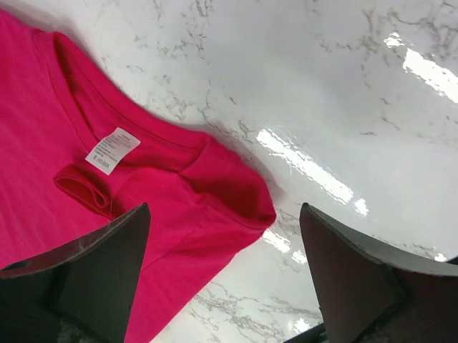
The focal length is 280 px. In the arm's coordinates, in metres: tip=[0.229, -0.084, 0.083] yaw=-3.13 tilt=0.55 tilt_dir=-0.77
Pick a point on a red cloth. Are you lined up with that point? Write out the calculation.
Red cloth: at (210, 204)
Going straight down, the gripper lands at: (264, 156)
Error right in the picture ≈ -0.035 m
Error up in the picture ≈ -0.039 m
Picture right, in the arm's axes = (cos(yaw), sin(yaw)) = (cos(-3.13), sin(-3.13)) = (-1.000, -0.012)
Picture up, in the arm's axes = (-sin(yaw), cos(yaw)) = (0.012, -1.000)
Move = error right × picture right + error up × picture up = -0.035 × (-1.000, -0.012) + (-0.039) × (0.012, -1.000) = (0.035, 0.039) m
Goal = tip + move = (0.229, -0.084) + (0.035, 0.039) = (0.264, -0.045) m
Distance to move = √(0.035² + 0.039²) = 0.052 m
Lined up (within 0.02 m)? 0.052 ≥ 0.02, so no
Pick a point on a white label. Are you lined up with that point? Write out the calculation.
White label: at (113, 146)
Going straight down, the gripper lands at: (264, 156)
Error right in the picture ≈ -0.124 m
Error up in the picture ≈ -0.003 m
Picture right, in the arm's axes = (cos(yaw), sin(yaw)) = (cos(-3.13), sin(-3.13)) = (-1.000, -0.012)
Picture up, in the arm's axes = (-sin(yaw), cos(yaw)) = (0.012, -1.000)
Move = error right × picture right + error up × picture up = -0.124 × (-1.000, -0.012) + (-0.003) × (0.012, -1.000) = (0.124, 0.004) m
Goal = tip + move = (0.229, -0.084) + (0.124, 0.004) = (0.353, -0.080) m
Distance to move = √(0.124² + 0.004²) = 0.124 m
Lined up (within 0.02 m)? 0.124 ≥ 0.02, so no
